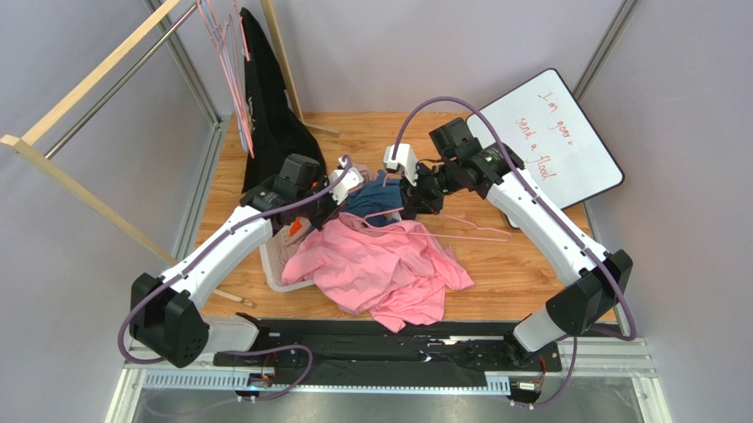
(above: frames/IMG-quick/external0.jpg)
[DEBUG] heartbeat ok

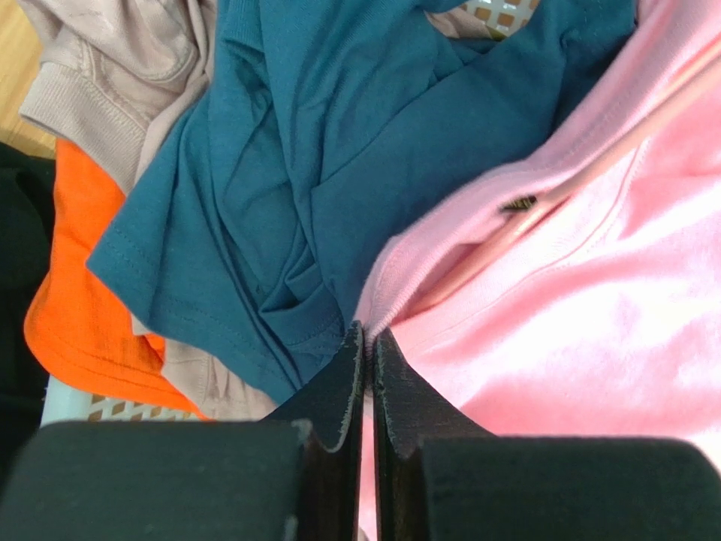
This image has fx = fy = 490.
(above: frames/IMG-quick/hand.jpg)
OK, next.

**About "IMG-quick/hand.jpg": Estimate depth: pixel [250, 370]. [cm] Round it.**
~24 cm

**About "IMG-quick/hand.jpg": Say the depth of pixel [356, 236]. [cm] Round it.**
~22 cm

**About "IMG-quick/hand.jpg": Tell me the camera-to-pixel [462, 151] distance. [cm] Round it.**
~21 cm

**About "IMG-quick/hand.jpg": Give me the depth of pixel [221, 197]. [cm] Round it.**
~20 cm

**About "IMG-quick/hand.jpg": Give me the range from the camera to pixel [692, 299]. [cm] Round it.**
~17 cm

